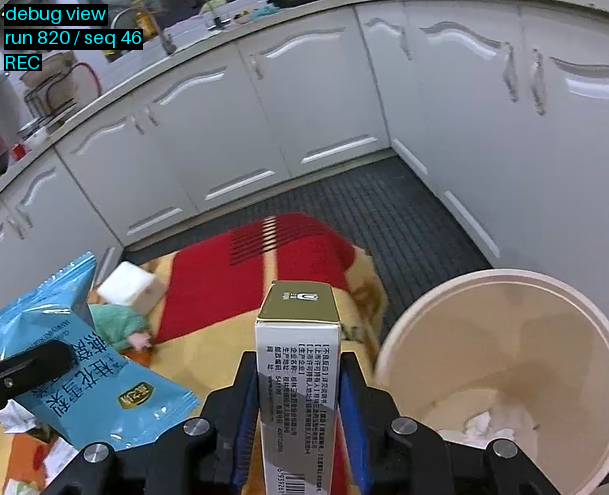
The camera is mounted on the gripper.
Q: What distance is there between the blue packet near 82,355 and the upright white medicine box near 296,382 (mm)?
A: About 114 mm.
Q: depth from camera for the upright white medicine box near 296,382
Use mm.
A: About 101 mm.
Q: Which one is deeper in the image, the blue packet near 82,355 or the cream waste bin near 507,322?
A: The cream waste bin.
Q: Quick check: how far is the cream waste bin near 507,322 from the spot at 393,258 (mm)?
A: About 677 mm.
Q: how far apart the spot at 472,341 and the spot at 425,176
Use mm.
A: About 856 mm.
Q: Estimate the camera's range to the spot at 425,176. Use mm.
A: About 1121 mm.
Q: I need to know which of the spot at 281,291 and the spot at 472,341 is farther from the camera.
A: The spot at 472,341.
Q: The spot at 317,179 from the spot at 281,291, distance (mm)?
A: About 1424 mm.
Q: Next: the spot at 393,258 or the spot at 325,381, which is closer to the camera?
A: The spot at 325,381.
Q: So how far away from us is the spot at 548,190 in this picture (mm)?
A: About 466 mm.
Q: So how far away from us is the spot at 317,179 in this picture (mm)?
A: About 1514 mm.
